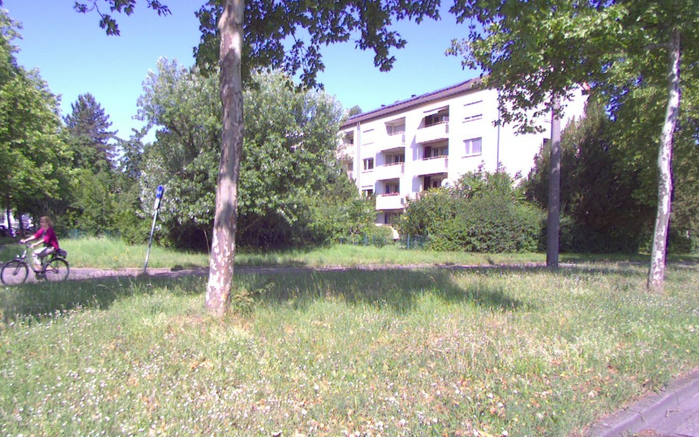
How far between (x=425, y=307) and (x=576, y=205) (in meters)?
30.3

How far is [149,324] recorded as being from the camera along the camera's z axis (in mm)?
6617

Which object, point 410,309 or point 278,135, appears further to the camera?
point 278,135

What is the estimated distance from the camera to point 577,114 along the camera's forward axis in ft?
137

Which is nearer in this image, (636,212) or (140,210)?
(140,210)

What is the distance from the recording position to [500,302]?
10.2 meters

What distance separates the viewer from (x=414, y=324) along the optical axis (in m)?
7.72

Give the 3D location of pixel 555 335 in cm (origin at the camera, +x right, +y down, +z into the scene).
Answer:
(270, 149, 730)

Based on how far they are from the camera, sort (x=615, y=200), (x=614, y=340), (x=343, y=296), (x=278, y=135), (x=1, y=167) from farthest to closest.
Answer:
(x=615, y=200)
(x=1, y=167)
(x=278, y=135)
(x=343, y=296)
(x=614, y=340)

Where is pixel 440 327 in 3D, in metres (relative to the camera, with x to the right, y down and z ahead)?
(1.28, 1.50, 7.68)

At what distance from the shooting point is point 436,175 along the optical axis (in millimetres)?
48397

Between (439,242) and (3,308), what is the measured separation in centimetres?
2605

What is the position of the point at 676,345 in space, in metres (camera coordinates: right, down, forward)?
(4.01, 1.51, 6.99)

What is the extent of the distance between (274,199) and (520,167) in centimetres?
2539

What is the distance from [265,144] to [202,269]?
22.3 feet

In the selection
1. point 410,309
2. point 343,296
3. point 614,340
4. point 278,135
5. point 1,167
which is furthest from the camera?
point 1,167

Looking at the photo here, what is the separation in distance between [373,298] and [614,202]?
30380mm

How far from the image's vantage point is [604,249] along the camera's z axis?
39.0 meters

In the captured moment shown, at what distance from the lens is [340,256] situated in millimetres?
24344

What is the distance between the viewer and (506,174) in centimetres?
3656

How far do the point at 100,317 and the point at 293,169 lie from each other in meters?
16.5

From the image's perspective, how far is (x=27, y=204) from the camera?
3709 centimetres

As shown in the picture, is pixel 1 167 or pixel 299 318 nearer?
pixel 299 318
